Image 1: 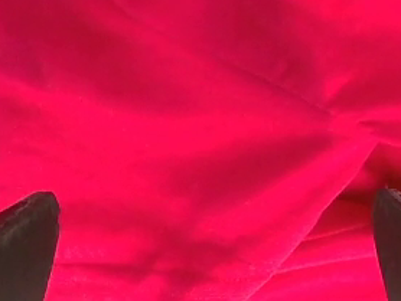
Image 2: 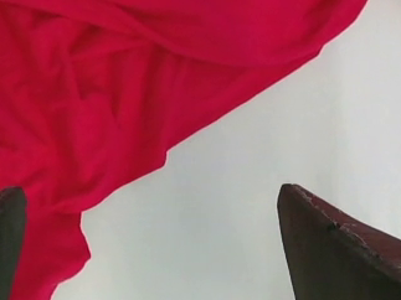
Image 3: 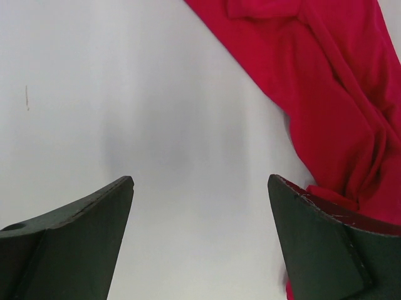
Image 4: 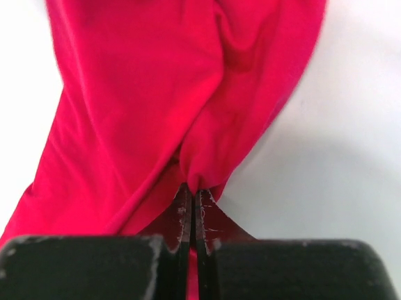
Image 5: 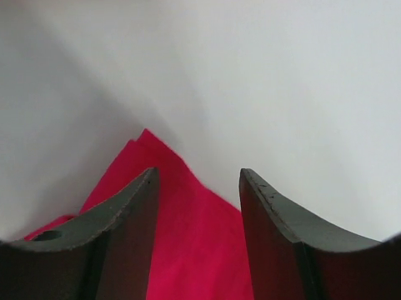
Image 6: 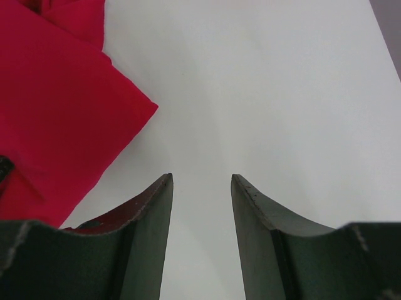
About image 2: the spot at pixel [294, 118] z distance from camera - 52 centimetres
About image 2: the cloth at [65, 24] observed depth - 34 centimetres
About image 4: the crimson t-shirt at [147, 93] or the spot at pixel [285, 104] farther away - the crimson t-shirt at [147, 93]
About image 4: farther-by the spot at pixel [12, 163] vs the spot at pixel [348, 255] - 22 centimetres
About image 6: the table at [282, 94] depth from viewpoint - 29 centimetres
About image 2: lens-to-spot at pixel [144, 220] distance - 43 centimetres
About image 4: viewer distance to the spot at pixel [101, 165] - 18 centimetres
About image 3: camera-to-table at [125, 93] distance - 25 centimetres
